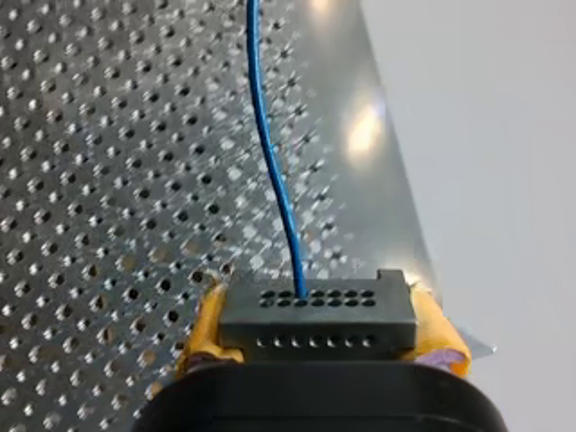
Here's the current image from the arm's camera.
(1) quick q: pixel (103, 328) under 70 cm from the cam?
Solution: Yes
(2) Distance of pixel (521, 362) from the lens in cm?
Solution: 36.2
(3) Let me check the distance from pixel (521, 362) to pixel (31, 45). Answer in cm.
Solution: 38.3
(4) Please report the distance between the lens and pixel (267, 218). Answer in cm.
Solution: 35.3
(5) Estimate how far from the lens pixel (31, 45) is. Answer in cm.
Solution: 35.5
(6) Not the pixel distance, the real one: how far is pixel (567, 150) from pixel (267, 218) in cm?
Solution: 22.0
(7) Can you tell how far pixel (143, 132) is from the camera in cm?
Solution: 35.4
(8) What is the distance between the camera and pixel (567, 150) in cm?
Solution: 38.2
